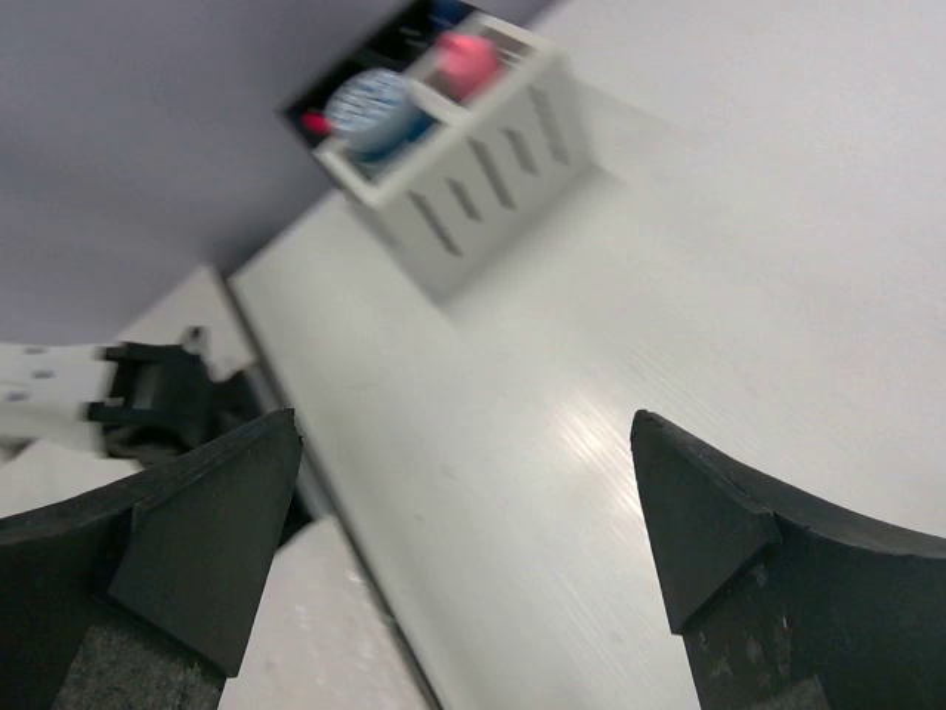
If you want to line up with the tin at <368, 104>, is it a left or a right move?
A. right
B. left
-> B. left
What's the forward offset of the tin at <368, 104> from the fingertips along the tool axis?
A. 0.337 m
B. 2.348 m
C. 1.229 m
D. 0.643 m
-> A. 0.337 m
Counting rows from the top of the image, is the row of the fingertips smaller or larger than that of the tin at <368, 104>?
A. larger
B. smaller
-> A. larger
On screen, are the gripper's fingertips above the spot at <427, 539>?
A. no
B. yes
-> B. yes
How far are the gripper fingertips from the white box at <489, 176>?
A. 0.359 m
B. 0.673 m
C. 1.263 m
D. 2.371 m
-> A. 0.359 m
